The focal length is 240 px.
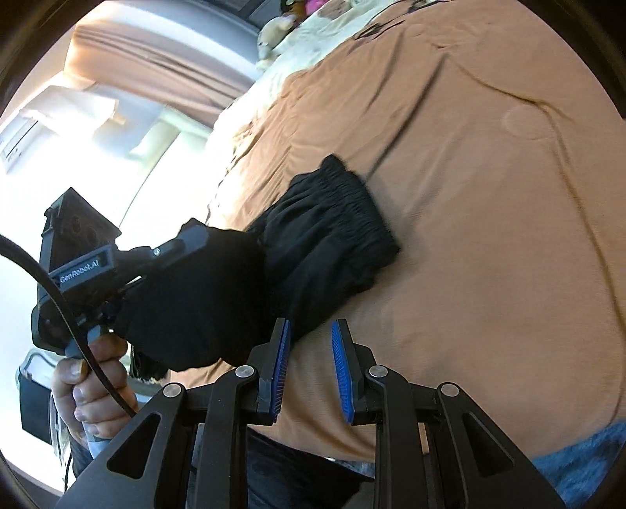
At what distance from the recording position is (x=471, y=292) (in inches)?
5.83

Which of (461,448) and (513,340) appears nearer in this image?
(461,448)

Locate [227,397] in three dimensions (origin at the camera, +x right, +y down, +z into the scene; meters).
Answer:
(-0.025, 0.041, 0.066)

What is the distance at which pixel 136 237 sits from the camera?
1.069 m

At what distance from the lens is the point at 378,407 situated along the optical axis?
66 millimetres

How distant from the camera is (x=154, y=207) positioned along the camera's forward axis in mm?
1169

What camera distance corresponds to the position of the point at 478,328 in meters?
0.133

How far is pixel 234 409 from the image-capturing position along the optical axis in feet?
0.202

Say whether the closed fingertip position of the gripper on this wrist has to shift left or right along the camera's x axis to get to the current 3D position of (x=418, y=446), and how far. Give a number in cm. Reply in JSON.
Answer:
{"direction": "right", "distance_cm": 2.7}

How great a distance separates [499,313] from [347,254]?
0.135 meters

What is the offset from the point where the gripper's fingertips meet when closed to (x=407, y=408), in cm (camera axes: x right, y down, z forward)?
(2.8, 0.5, -7.1)

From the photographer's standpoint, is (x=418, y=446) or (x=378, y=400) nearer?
(x=418, y=446)

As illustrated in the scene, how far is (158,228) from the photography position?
1.154 metres

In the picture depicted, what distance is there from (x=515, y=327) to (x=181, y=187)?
157.0cm

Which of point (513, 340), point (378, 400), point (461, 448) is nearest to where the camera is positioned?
point (461, 448)

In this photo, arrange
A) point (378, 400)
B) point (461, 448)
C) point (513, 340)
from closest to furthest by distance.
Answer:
1. point (461, 448)
2. point (378, 400)
3. point (513, 340)

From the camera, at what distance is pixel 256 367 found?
84 millimetres

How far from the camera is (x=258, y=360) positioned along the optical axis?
3.45 inches

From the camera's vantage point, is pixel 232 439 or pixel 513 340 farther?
pixel 513 340

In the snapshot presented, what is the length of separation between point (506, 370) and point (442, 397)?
93 millimetres

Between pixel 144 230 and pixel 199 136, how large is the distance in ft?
2.731

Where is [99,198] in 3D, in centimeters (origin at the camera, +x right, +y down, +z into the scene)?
(-118.0, -37.6, 99.3)

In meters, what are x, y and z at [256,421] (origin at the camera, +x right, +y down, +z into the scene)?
(-0.017, 0.050, 0.067)

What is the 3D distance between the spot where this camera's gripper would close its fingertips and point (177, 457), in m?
0.093

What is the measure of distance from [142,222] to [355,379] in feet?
4.597

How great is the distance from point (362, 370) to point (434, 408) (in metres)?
0.030
